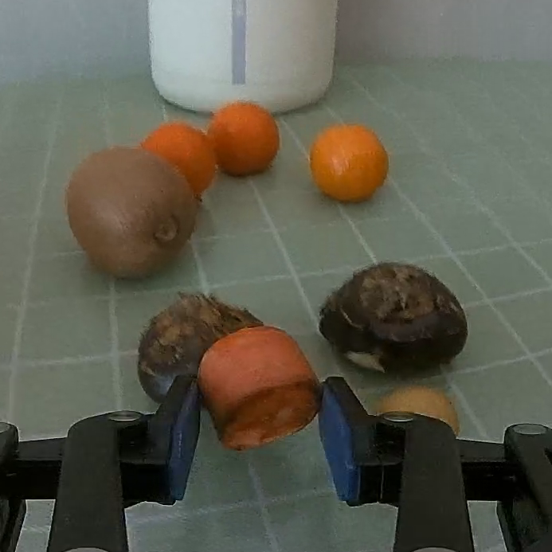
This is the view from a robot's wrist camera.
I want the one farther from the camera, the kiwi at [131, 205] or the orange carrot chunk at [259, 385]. The kiwi.
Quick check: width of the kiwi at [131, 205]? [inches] Approx. 1.9 inches.
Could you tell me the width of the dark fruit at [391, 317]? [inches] Approx. 1.7 inches.
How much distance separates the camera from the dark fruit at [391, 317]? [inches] Approx. 7.4 inches.
